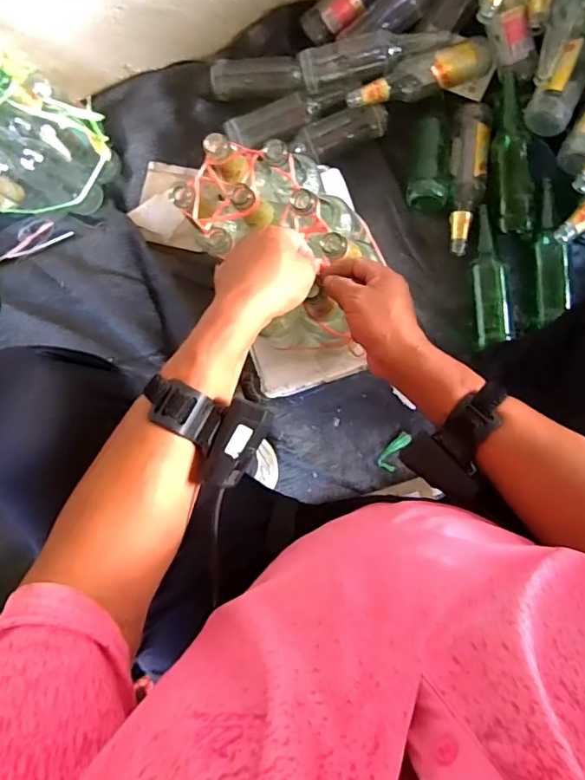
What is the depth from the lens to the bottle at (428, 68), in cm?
87.2
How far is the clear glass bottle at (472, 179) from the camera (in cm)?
88.4
